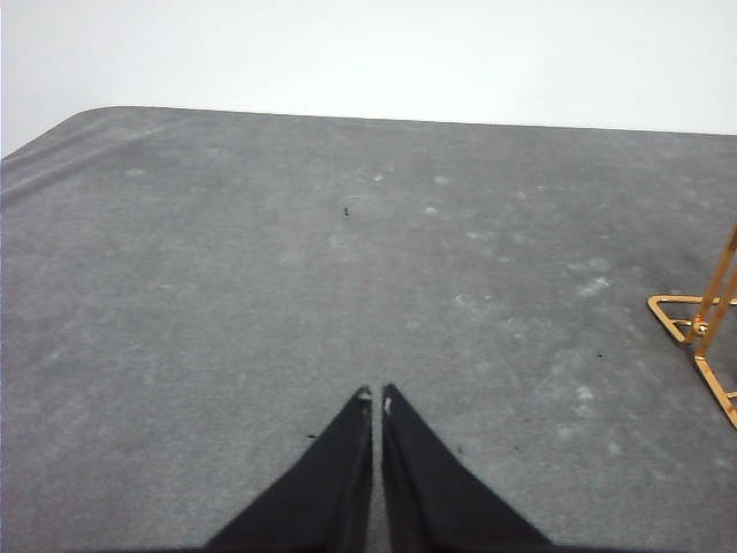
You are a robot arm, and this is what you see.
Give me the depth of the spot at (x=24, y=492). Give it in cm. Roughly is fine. about 23 cm
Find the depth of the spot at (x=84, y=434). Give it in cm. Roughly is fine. about 25 cm
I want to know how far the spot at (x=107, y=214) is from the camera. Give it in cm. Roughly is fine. about 45 cm
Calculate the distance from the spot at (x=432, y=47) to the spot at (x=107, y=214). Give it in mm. about 438 mm
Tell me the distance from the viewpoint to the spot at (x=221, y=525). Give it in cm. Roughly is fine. about 22 cm
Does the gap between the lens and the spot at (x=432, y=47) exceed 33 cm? yep
